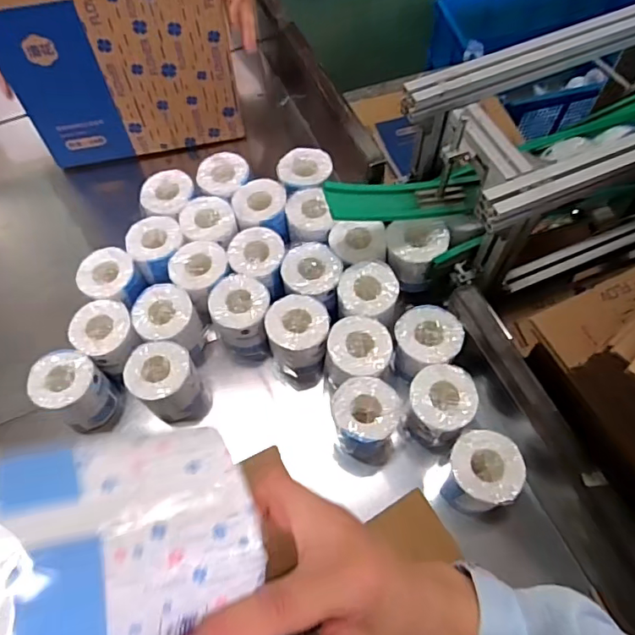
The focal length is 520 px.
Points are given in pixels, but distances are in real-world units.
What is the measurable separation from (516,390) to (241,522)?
22.65 inches

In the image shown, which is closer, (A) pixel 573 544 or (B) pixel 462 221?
(A) pixel 573 544

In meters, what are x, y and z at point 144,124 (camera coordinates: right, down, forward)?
(-0.350, -0.384, 1.044)

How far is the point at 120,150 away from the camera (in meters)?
1.083

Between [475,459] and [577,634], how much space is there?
1.383ft

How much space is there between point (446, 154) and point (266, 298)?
334 millimetres

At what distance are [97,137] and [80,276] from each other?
0.373 m

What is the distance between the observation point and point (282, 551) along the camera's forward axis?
0.765 feet

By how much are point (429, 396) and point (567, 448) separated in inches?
7.17

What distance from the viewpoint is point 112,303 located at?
804 mm

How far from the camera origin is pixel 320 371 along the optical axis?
2.743ft

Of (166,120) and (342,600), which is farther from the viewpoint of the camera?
(166,120)

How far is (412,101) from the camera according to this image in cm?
75.4

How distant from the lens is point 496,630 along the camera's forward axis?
265 millimetres

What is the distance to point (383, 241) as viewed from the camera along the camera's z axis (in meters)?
0.847

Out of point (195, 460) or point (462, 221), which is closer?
point (195, 460)

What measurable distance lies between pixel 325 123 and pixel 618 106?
0.556m

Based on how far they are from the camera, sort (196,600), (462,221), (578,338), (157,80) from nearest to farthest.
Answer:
(196,600)
(578,338)
(462,221)
(157,80)

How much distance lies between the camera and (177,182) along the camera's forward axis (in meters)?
0.931

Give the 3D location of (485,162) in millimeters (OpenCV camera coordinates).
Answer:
(219, -200, 695)

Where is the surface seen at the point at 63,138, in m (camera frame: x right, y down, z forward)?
(-0.507, -0.354, 1.030)

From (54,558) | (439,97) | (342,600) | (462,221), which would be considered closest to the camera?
(54,558)

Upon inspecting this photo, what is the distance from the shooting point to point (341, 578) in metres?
0.224
